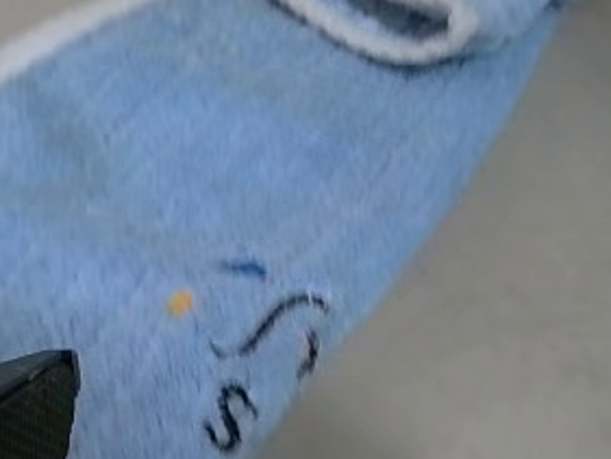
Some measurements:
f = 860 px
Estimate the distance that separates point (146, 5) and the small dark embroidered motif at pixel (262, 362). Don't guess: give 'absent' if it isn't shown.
0.128 metres
